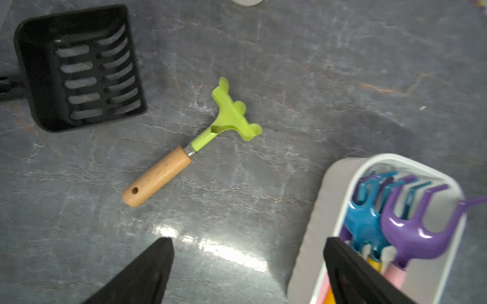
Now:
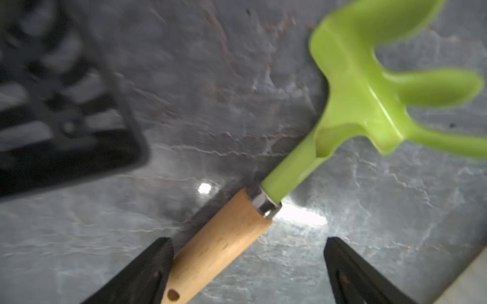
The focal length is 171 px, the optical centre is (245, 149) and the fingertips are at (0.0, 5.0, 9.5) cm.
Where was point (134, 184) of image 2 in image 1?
[130, 143]
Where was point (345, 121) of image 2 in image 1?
[228, 124]
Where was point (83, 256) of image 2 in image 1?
[87, 185]
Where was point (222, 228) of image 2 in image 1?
[168, 158]
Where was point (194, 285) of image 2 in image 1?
[150, 187]
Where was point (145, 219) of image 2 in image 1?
[130, 164]
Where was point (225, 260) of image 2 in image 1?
[169, 175]
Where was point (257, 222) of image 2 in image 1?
[185, 156]
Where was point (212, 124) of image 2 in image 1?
[171, 118]
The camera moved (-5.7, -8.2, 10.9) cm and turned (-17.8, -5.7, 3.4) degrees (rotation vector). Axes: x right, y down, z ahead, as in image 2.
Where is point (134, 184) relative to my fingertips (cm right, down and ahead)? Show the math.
Same point in image 1: (130, 143)
Lens distortion: small
With the camera's turn undone = (130, 143) rotated by (17.8, 5.7, -3.4) degrees = (146, 96)
Shift in y = 96 - 184 = -88 px
Pixels from centre = 96 - 149 = -53 px
Depth = (focal length * move down - pixels from centre * move ahead) / shift = (171 * (-8.2) - (-53) * 10.9) / (-88) = (-1402.2 - (-577.7)) / (-88) = -824.5 / (-88) = 9.4 cm
Right of the camera = (x - centre x) * depth / focal length = (134 - 245) * 9.4 / 171 = -6.1 cm
Down from the camera = (y - centre y) * depth / focal length = (184 - 149) * 9.4 / 171 = 1.9 cm
Offset = (right, down, depth) - fingertips = (-6.1, 1.9, 9.4) - (0.0, 5.0, 9.5) = (-6.1, -3.1, -0.1) cm
If I closed now, would that point be between the fingertips? no
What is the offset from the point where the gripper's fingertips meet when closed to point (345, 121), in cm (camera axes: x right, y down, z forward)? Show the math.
Same point in image 1: (228, 124)
Lens distortion: small
With the camera's turn undone = (228, 124) rotated by (17.8, 5.7, -3.4) degrees = (241, 66)
Shift in x = 241 - 345 = -104 px
Pixels from centre = 241 - 245 = -4 px
Depth = (focal length * move right - pixels from centre * move ahead) / shift = (171 * (-5.7) - (-4) * 10.9) / (-104) = (-974.7 - (-43.6)) / (-104) = -931.1 / (-104) = 9.0 cm
Right of the camera = (x - centre x) * depth / focal length = (345 - 245) * 9.0 / 171 = 5.3 cm
Down from the camera = (y - centre y) * depth / focal length = (121 - 149) * 9.0 / 171 = -1.5 cm
Offset = (right, down, depth) - fingertips = (5.3, -1.5, 9.0) - (0.0, 5.0, 9.5) = (5.3, -6.5, -0.5) cm
If I closed now, would that point be between the fingertips? no
